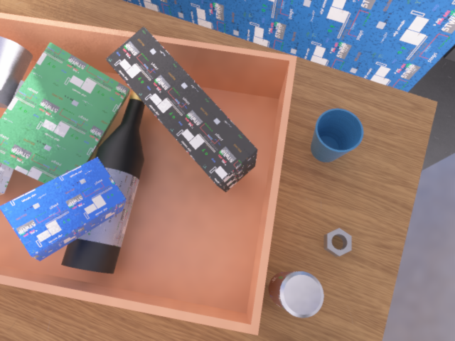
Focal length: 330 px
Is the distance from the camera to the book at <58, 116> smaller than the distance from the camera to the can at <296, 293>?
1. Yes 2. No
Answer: 2. No
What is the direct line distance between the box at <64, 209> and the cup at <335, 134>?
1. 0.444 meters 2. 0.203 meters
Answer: 1. 0.444 meters
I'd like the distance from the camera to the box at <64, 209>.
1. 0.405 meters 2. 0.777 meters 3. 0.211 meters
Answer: 1. 0.405 meters
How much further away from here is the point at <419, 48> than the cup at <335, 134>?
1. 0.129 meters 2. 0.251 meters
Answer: 1. 0.129 meters
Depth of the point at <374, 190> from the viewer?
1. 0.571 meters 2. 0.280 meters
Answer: 1. 0.571 meters
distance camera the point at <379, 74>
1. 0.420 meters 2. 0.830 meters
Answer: 2. 0.830 meters
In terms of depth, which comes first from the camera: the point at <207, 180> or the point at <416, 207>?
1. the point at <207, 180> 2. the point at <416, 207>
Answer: 1. the point at <207, 180>
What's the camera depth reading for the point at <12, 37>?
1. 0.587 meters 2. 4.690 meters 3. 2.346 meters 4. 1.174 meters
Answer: 1. 0.587 meters
